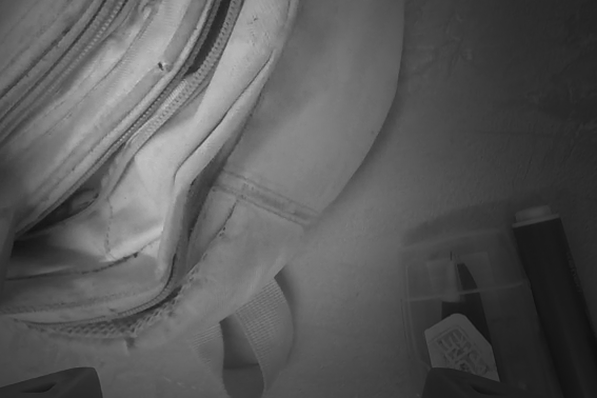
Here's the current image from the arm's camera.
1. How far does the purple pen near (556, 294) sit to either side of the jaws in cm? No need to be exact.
Just about 11 cm to the right.
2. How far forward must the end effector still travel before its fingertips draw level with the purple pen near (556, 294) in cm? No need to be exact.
The purple pen near (556, 294): 6 cm.
